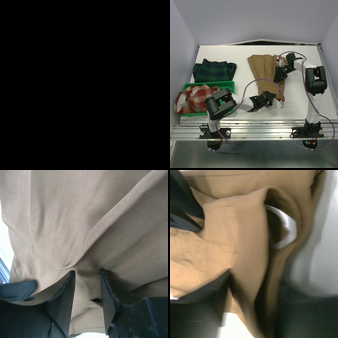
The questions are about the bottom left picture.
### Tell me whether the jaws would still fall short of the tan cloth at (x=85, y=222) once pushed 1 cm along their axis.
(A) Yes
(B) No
(A) Yes

